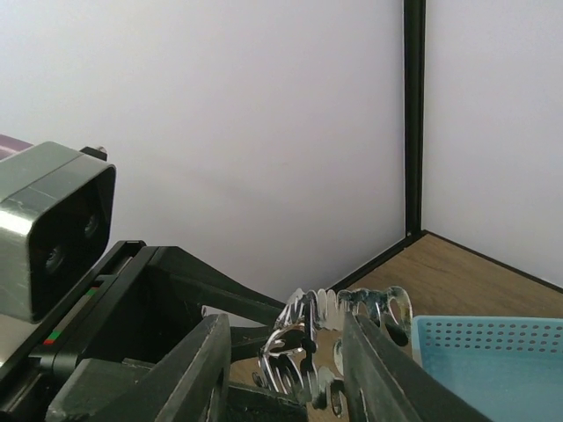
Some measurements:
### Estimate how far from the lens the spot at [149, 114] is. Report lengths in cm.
It's about 47.2 cm away.

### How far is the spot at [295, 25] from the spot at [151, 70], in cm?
That's roughly 24.3 cm.

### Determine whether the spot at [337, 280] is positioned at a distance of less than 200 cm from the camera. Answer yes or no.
yes

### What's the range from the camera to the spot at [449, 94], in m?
About 0.685 m.

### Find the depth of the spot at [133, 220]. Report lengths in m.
Roughly 0.510 m.

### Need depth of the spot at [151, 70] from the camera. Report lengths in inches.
It's roughly 17.9 in from the lens.

